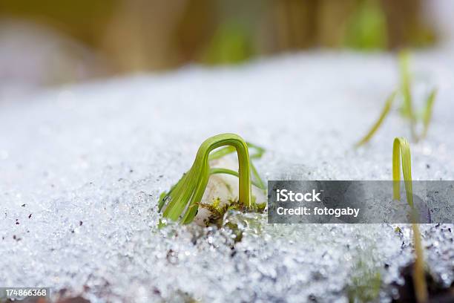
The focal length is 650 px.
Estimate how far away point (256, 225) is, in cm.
30.3
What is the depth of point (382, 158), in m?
0.368
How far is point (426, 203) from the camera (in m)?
0.317
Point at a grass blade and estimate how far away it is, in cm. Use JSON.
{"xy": [378, 121], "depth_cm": 36.5}
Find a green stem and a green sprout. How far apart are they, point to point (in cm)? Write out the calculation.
Green stem: pixel (406, 169), depth: about 30.0 cm
Green sprout: pixel (202, 172), depth: about 29.8 cm
Offset across the image: about 9.4 cm
Depth offset = 30.0 - 29.8 = 0.2 cm
Distance = sqrt(offset across the image^2 + depth offset^2) = sqrt(9.4^2 + 0.2^2) = 9.4 cm
